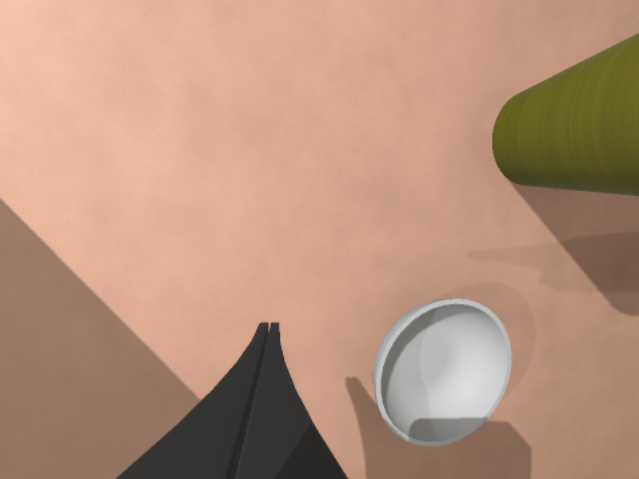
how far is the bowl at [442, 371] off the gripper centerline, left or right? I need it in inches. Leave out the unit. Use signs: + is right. 4.2
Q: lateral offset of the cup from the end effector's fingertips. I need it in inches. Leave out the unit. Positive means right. 5.6
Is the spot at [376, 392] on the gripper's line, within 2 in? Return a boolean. false
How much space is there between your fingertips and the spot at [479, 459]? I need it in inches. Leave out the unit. 9.7
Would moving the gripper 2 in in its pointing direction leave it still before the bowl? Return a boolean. true
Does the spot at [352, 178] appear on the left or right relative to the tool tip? right
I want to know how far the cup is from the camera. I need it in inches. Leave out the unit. 6.8
